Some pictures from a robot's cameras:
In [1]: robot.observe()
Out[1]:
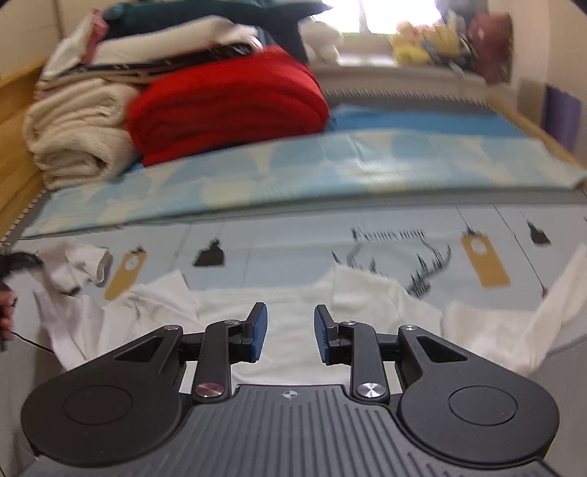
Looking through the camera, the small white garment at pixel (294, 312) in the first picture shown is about 344mm away.
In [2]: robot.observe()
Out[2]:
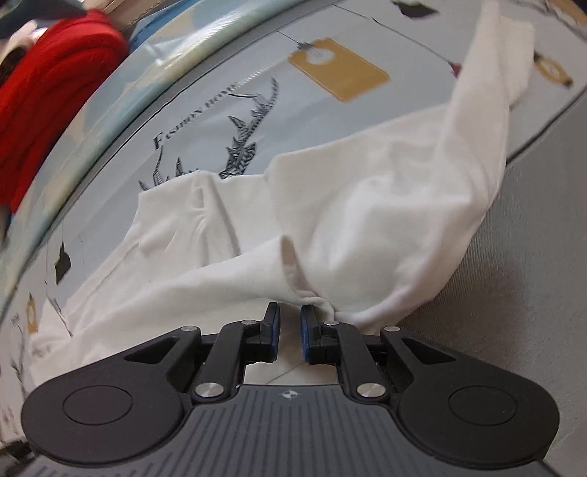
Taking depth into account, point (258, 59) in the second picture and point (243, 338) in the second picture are 318mm apart.
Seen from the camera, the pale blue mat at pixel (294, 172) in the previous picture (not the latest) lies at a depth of 578mm.
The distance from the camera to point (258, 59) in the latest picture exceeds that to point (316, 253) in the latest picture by 128mm.
